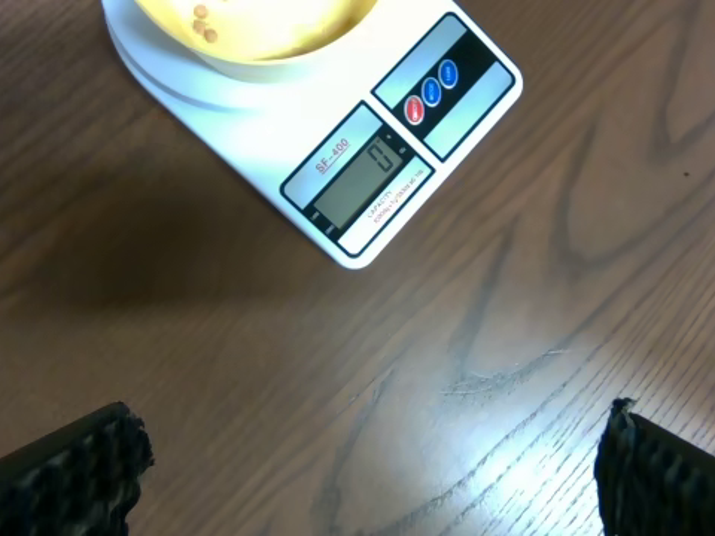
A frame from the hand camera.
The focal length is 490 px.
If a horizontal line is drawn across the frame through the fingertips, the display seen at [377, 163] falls above it.
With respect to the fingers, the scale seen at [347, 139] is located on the left.
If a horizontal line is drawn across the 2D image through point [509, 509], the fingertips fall above it.
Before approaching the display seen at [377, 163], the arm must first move 0.1 cm to the right and 0.8 cm up.
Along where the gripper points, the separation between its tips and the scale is 19.3 cm.
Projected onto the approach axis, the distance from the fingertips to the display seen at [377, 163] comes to 19.0 cm.
